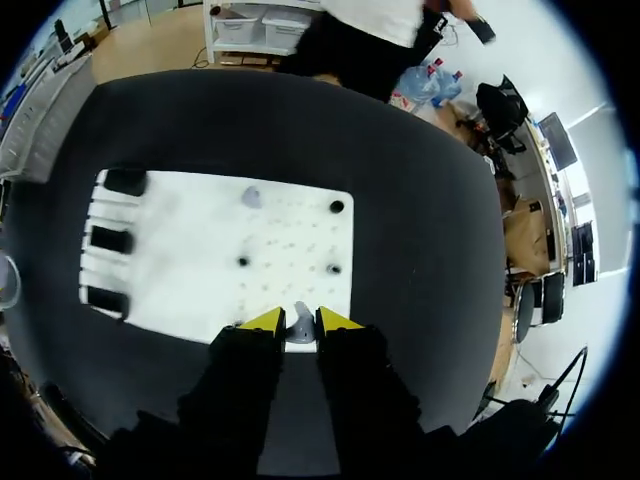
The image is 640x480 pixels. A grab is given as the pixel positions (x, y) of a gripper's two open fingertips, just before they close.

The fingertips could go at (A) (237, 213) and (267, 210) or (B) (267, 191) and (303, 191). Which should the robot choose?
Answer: A

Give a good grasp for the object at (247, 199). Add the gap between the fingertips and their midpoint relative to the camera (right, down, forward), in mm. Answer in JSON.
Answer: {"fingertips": [[232, 205], [271, 205]], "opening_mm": 35, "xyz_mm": [-48, -24, 179]}

